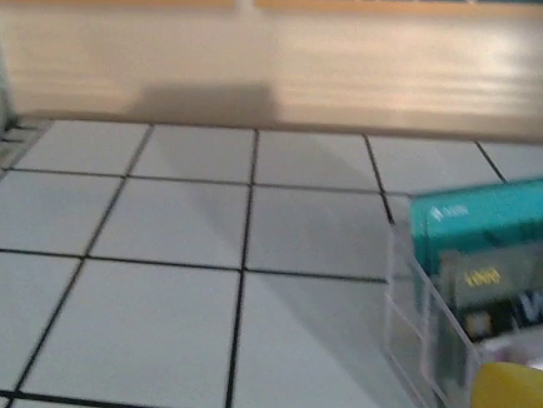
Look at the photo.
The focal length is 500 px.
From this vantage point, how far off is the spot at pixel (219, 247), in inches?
Estimated at 12.6 in.
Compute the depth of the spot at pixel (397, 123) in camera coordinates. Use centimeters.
About 50.2 cm from the camera.
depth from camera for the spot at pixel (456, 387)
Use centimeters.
It's roughly 21.3 cm from the lens.
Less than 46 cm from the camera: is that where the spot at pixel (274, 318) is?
Yes.
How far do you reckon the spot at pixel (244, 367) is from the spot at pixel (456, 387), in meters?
roughly 0.094 m
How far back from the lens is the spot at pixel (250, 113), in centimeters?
It's about 49.9 cm away.
